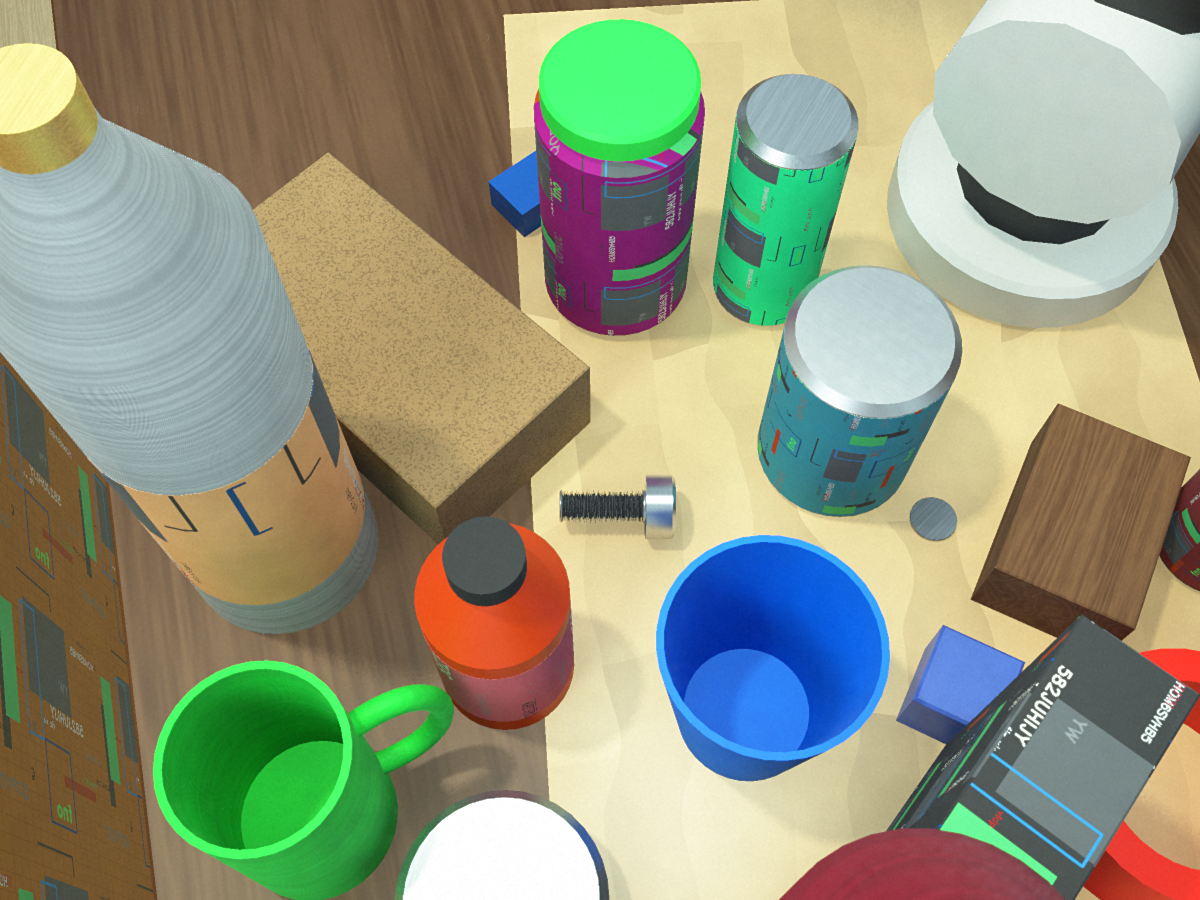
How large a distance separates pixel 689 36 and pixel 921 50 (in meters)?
0.135

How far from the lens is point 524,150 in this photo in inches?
27.90

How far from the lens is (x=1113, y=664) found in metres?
0.393

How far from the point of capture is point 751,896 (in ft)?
1.752

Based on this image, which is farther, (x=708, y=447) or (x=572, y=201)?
(x=708, y=447)

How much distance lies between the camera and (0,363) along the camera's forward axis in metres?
1.194

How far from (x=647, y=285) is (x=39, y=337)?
0.310m

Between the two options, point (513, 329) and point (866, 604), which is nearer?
point (866, 604)

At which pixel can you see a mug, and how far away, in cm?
(282, 772), 55.3 cm

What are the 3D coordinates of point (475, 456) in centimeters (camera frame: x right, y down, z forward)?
(-5.5, 0.3, 56.2)

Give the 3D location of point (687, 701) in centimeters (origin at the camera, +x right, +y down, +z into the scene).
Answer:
(3.9, 11.2, 56.7)

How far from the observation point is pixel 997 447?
62.7 cm

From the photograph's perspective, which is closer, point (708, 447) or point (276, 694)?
point (276, 694)

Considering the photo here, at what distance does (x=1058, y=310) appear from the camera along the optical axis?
25.13 inches

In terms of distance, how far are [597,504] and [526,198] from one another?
18.0 centimetres

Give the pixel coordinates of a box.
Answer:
(419, 353)

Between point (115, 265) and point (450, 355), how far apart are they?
0.239 metres

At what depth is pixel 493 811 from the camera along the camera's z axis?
1.690 ft

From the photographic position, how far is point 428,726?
0.521m
